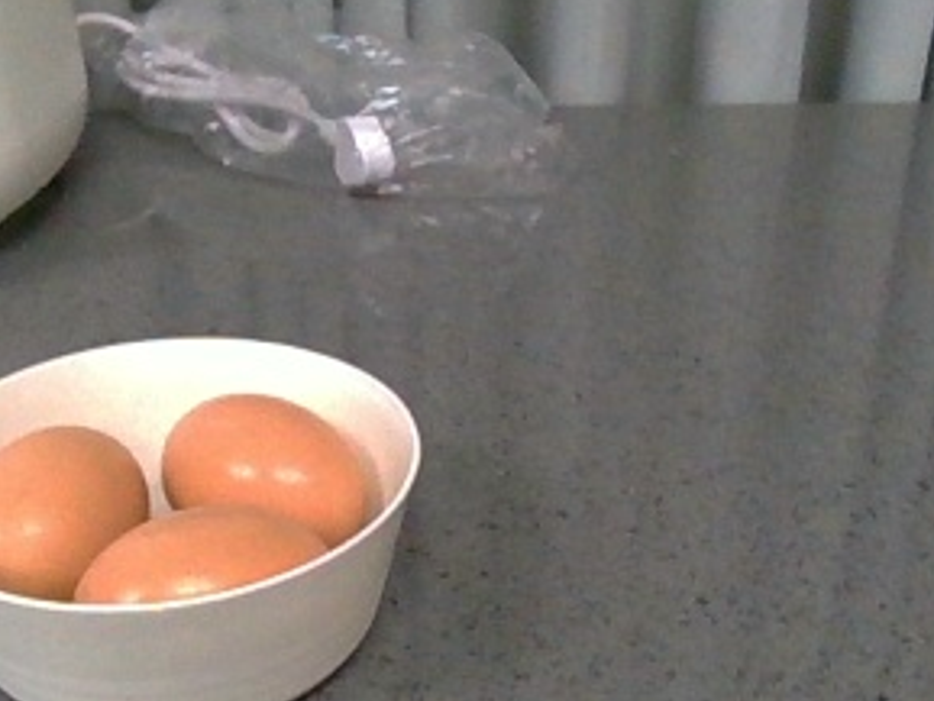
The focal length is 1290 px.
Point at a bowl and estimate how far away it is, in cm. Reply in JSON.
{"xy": [163, 670], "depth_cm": 25.3}
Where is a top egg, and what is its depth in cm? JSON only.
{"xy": [240, 447], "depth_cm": 30.3}
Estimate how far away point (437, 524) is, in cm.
34.8
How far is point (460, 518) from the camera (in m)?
0.35
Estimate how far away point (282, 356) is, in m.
0.33
